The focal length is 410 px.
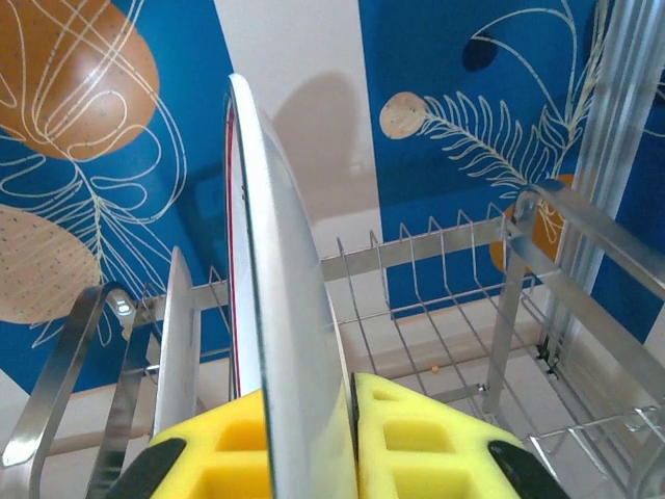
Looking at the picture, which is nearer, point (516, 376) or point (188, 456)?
point (188, 456)

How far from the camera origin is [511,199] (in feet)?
1.699

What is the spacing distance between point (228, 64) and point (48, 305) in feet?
1.216

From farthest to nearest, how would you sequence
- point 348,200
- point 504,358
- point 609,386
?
point 609,386 → point 504,358 → point 348,200

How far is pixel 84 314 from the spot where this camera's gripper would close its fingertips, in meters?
0.274

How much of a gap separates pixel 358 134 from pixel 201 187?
0.588 ft

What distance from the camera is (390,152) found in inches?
17.79

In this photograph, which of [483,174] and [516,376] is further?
[516,376]

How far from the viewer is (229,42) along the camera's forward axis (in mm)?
364

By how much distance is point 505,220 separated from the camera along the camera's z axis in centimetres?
40.0

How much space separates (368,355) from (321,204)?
0.292m

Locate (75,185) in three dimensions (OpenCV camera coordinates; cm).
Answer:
(-26.4, -6.6, 41.8)

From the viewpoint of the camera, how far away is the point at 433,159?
0.466 meters

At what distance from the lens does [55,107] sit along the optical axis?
37.3 centimetres

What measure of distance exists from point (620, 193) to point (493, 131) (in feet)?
0.600

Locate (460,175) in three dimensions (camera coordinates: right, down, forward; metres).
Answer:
(0.155, -0.088, 0.484)

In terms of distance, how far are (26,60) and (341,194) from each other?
1.042 ft

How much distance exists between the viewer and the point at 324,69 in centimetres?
39.0

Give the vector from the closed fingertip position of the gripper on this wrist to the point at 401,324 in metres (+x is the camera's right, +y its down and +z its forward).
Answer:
(0.107, 0.082, 0.530)

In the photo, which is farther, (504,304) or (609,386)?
(609,386)

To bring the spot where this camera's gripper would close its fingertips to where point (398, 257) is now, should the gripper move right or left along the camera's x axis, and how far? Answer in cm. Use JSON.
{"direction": "right", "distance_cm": 6.5}

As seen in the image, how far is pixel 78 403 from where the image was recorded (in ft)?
2.014

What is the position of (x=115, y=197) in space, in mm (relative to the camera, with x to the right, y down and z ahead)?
(-229, -56, 432)

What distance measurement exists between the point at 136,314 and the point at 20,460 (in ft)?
0.526

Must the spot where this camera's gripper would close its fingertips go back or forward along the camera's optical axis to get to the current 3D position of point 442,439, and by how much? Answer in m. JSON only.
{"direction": "back", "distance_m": 0.025}

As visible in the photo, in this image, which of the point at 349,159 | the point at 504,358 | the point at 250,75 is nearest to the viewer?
the point at 250,75

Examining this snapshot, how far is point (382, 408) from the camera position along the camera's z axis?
7.4 cm
